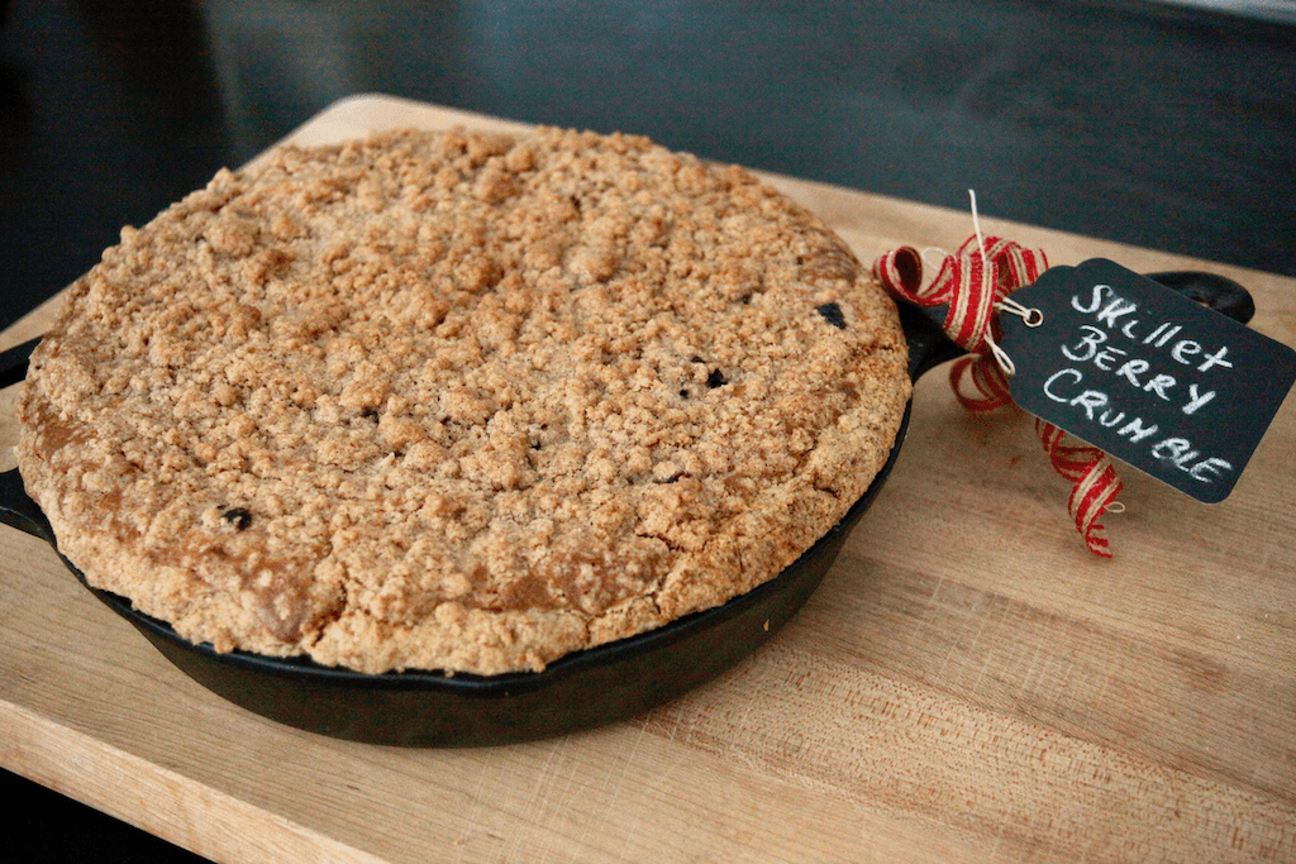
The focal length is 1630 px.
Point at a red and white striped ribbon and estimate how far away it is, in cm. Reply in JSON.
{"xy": [982, 367], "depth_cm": 58.4}
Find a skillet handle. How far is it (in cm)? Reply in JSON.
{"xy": [1175, 280], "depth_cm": 57.2}
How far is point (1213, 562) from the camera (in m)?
0.559
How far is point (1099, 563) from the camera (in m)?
0.557
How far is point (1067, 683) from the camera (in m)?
0.520
